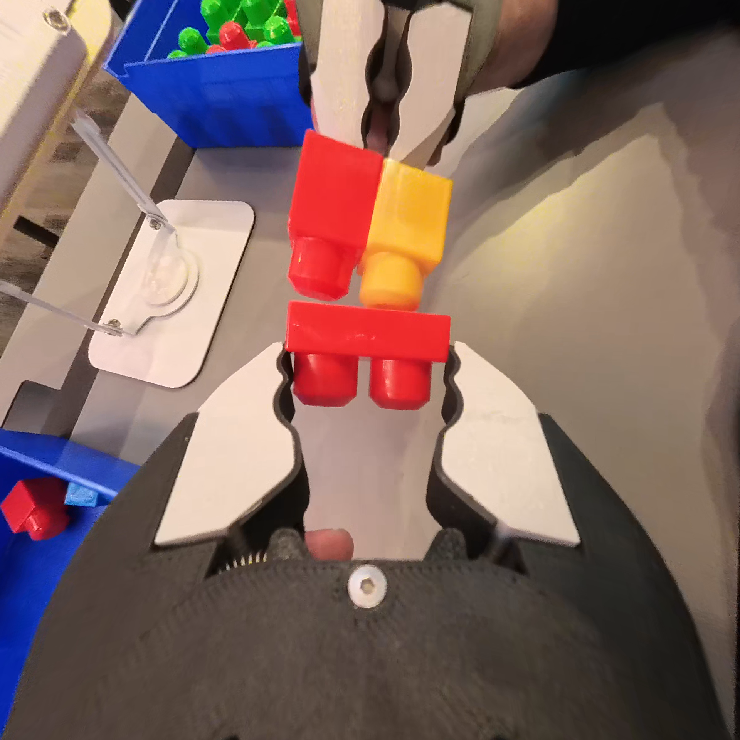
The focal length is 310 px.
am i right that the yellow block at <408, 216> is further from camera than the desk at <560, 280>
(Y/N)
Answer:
N
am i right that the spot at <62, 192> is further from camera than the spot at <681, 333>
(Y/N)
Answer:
Y
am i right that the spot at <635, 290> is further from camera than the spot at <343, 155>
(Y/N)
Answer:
Y
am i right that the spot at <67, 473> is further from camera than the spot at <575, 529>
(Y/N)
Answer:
Y
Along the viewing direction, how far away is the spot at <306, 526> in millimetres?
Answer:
about 256 millimeters
